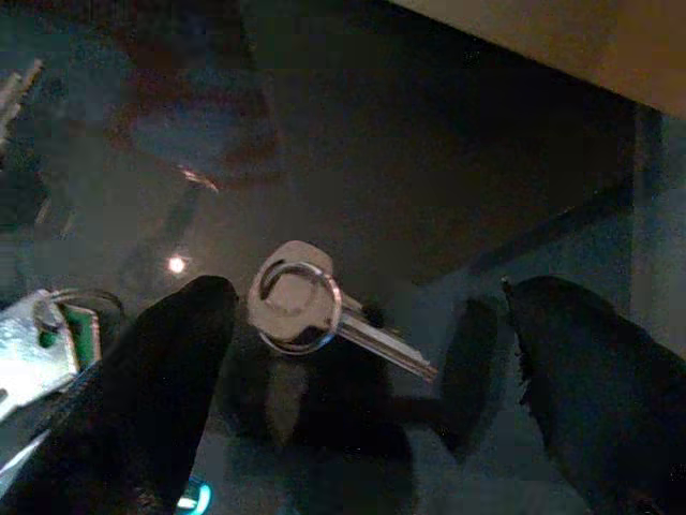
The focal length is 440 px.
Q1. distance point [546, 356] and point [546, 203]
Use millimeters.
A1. 63 millimeters

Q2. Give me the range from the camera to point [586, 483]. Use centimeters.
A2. 7.1 centimeters

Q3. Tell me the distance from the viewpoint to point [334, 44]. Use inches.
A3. 5.5 inches

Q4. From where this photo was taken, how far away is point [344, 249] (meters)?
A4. 0.123 meters

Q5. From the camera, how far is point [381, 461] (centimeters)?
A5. 11.1 centimeters

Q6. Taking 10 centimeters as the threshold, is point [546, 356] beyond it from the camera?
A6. No

